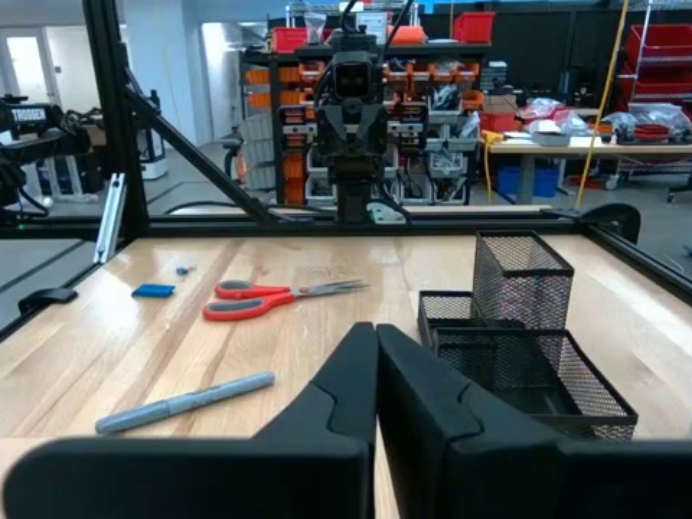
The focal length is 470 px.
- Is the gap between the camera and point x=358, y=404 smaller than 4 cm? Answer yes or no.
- no
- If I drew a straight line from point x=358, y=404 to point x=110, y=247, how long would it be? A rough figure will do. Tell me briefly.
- About 69 cm.
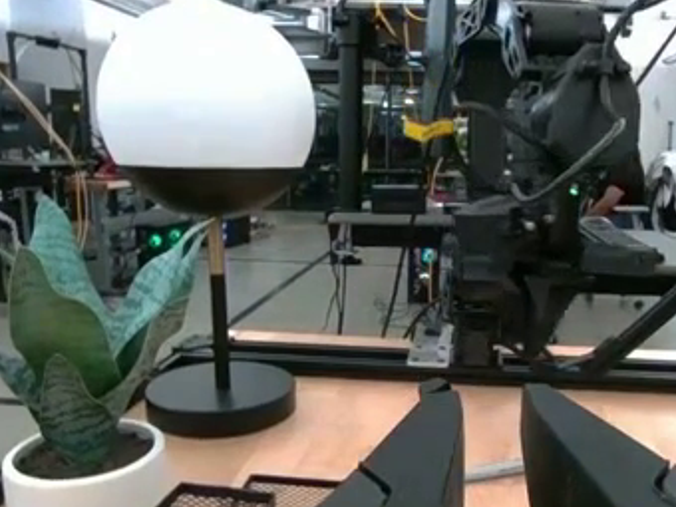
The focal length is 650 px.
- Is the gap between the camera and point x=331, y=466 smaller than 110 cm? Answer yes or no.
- yes
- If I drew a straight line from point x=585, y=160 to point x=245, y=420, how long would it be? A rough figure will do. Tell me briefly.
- About 40 cm.
